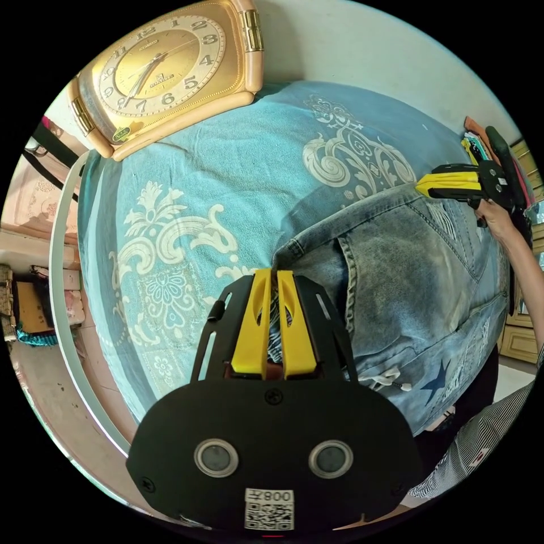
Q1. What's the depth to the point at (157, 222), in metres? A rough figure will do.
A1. That's 0.23 m.

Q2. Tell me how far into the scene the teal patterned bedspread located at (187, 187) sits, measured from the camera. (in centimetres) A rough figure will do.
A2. 23 cm from the camera.

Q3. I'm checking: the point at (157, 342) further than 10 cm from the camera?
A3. yes

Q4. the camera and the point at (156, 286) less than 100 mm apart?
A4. no

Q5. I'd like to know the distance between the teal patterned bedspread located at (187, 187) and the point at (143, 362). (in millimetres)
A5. Approximately 349 mm.

